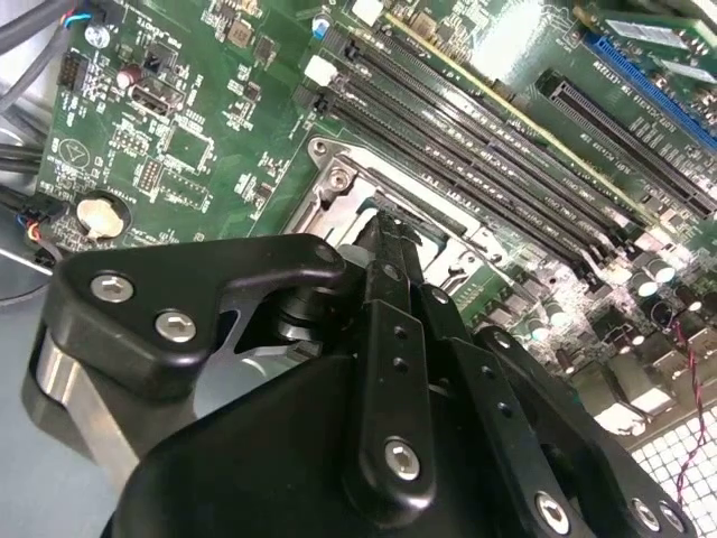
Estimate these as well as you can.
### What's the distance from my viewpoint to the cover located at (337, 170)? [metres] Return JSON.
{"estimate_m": 0.18}

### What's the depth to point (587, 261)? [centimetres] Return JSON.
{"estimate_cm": 20}

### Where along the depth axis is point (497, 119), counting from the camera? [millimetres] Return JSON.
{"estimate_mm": 166}

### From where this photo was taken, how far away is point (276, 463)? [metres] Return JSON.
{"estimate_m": 0.06}

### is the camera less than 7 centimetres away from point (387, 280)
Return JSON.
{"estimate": false}

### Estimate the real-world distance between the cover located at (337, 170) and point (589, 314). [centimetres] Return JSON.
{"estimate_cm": 15}

